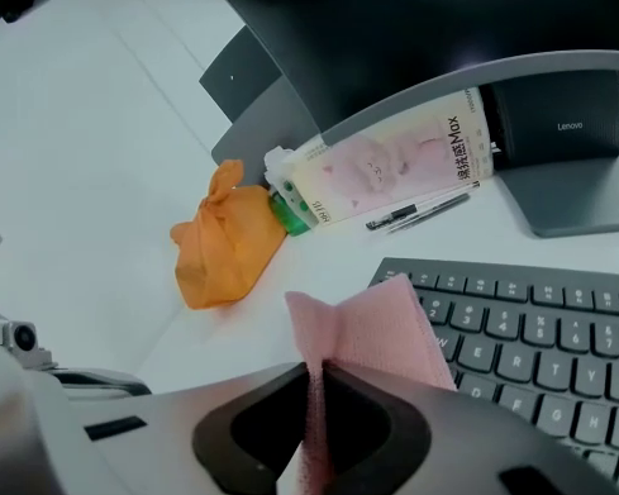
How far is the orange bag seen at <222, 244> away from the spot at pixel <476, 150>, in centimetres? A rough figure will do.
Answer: 37
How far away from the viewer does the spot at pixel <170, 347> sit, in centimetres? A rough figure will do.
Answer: 33
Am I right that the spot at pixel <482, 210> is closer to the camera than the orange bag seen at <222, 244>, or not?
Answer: yep
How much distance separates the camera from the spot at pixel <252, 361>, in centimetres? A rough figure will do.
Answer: 17
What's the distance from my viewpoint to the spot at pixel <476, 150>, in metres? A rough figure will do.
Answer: 0.17
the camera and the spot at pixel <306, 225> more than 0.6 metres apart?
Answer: nope
